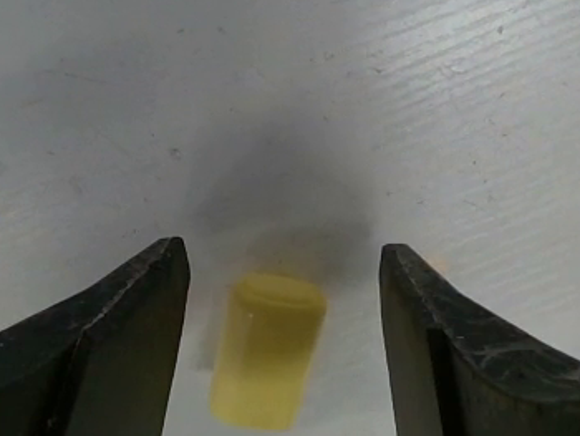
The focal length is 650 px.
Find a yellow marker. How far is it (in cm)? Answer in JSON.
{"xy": [270, 335], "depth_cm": 15.4}
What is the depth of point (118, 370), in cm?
9.6
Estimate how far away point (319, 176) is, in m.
0.156
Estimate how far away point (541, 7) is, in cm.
14.2
